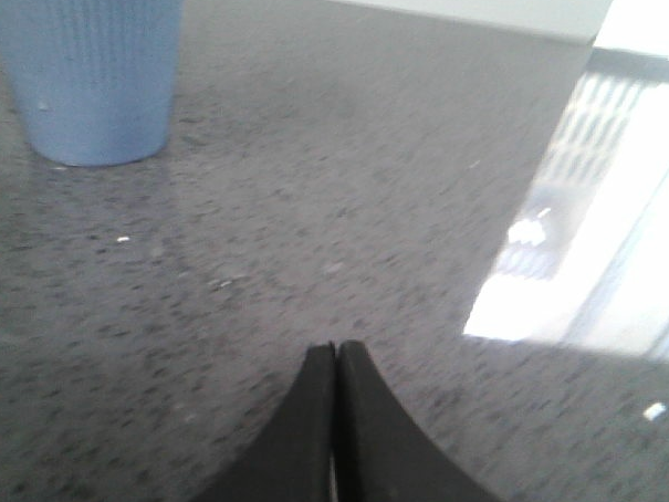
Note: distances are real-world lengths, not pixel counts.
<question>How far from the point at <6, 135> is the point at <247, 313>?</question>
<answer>about 14.3 cm</answer>
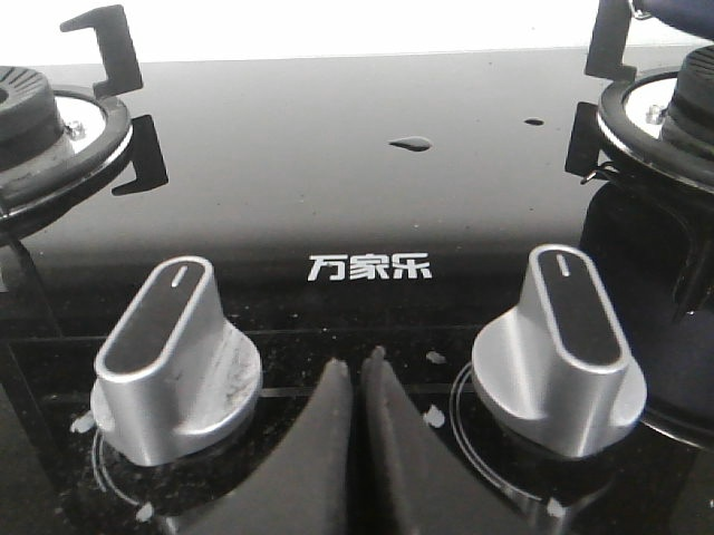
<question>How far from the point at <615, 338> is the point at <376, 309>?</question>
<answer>about 8.7 cm</answer>
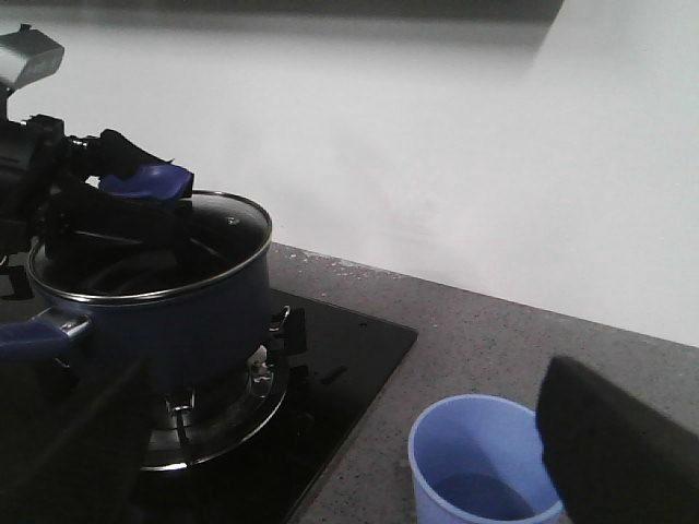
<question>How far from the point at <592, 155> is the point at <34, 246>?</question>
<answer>about 44.4 cm</answer>
